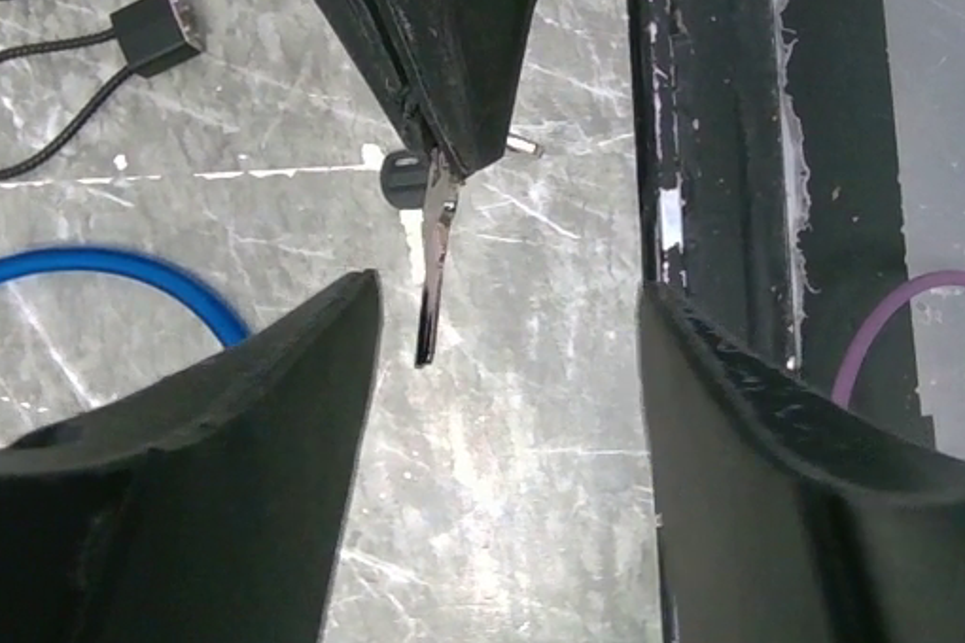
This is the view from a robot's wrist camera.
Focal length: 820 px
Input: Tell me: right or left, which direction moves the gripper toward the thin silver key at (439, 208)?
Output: left
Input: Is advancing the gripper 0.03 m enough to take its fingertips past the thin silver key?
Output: yep
